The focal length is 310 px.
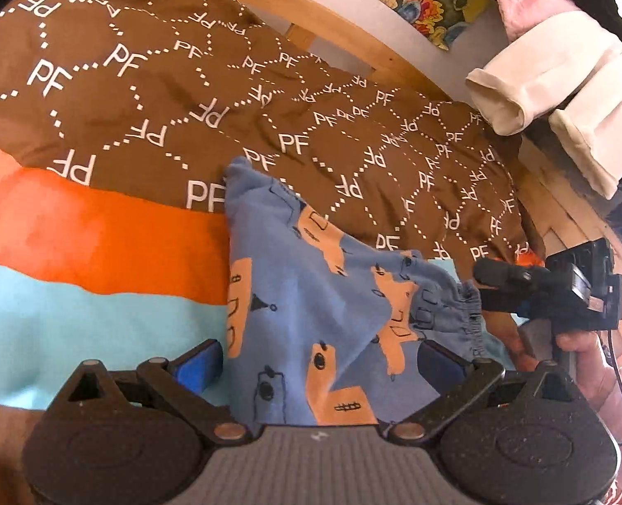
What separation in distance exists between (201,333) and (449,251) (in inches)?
13.28

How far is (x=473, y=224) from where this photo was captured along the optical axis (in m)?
0.408

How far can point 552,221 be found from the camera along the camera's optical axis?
1.732 ft

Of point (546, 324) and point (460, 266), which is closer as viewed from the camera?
point (546, 324)

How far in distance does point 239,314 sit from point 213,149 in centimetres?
15.5

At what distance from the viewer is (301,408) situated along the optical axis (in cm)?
12.7

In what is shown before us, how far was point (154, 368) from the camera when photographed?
0.084m

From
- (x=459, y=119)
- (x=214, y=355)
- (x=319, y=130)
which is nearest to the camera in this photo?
(x=214, y=355)

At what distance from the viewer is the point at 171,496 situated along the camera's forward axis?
36 mm

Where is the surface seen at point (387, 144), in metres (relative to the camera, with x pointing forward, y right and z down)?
(0.381, 0.100, -0.144)

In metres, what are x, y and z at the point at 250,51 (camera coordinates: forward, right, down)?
(0.349, -0.085, -0.276)

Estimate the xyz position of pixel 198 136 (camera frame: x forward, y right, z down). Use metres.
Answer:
(0.235, -0.096, -0.099)

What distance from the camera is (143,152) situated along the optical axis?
0.189m

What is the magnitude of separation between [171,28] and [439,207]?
404 mm

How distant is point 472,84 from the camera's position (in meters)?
0.464

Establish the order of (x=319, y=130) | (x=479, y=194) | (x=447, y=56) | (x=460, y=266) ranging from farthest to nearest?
(x=447, y=56) > (x=479, y=194) > (x=460, y=266) > (x=319, y=130)

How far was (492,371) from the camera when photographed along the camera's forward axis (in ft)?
0.261

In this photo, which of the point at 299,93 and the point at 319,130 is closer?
the point at 319,130

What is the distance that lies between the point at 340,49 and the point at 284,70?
16.4cm

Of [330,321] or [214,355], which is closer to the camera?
[214,355]

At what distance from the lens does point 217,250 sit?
0.193 metres

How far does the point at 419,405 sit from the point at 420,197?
0.280 metres

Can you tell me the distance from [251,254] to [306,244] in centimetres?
5.3
